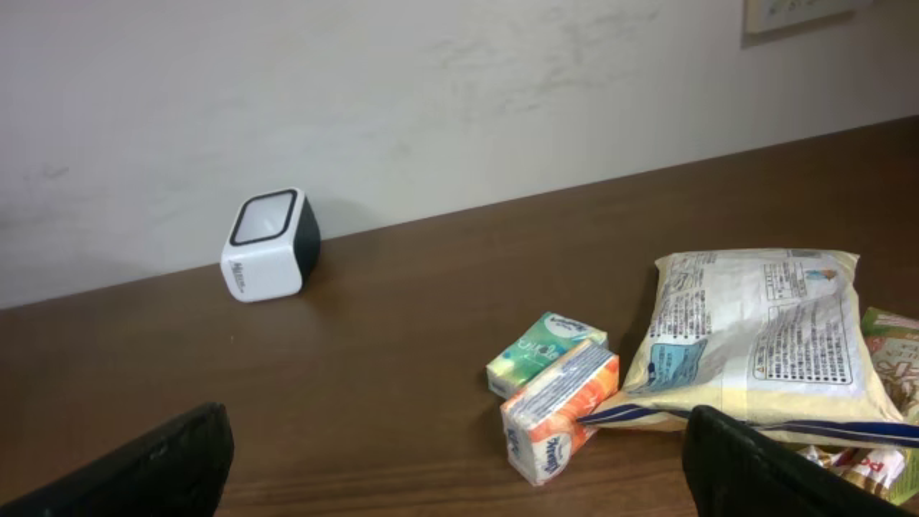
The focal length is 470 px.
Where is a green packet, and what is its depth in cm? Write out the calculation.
Position in the image: (556, 332)
Endpoints: (487, 375), (586, 325)
Span in pixels = sqrt((586 - 487)**2 + (375 - 325)**2) = 111 px
Physical span ~ 7.9 cm
Distance = focal length * physical span / span in pixels = 470 * 7.9 / 111 = 33.5 cm
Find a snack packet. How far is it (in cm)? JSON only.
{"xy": [754, 351], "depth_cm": 22.5}
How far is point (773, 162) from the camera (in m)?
0.540
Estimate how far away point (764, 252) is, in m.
0.330
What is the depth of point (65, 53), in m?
0.538
